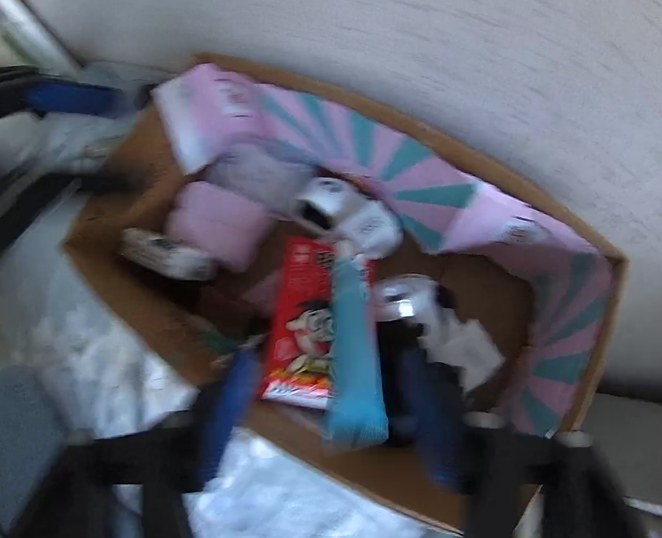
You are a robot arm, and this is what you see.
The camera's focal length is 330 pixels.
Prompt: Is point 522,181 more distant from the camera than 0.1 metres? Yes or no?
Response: yes

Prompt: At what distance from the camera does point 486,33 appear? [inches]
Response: 4.1 inches

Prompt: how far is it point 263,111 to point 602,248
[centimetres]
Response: 24.3 centimetres

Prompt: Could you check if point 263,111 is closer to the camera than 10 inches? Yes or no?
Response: yes

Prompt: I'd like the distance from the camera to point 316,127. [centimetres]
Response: 20.4 centimetres

